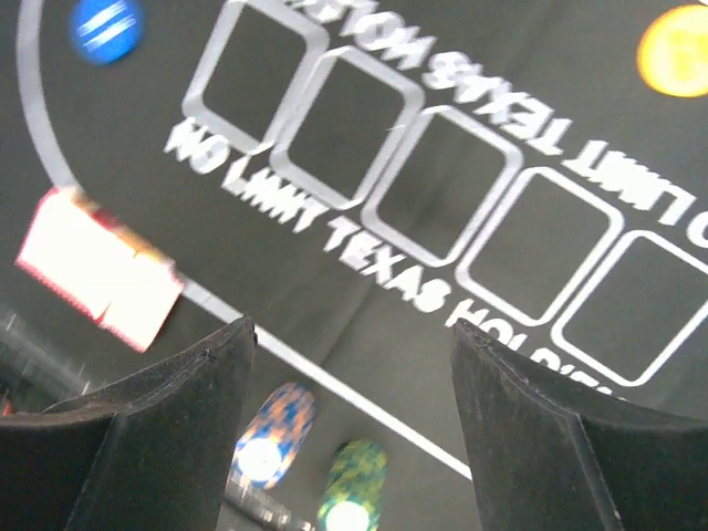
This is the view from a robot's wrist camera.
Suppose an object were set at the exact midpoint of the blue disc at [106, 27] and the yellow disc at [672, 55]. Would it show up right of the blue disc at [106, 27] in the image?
yes
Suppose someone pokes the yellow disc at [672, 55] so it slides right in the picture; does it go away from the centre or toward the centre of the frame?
away from the centre
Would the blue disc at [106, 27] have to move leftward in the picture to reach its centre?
no
